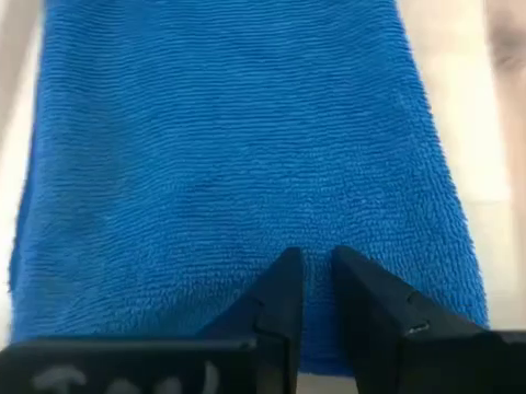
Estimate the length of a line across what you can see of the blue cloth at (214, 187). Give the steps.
Physical size ≈ 14.2 cm
Opposite edges: (25, 187), (453, 187)
Size in the image = 453 - 25 = 428 px
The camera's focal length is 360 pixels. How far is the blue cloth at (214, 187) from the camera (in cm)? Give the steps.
Distance = focal length × physical size / size in the image = 360 × 14.2 / 428 = 11.9 cm
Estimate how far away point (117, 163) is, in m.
0.121
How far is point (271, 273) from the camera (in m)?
0.085
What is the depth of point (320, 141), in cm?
12.2
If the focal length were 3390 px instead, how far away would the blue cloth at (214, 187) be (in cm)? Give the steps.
Distance = focal length × physical size / size in the image = 3390 × 14.2 / 428 = 112.5 cm
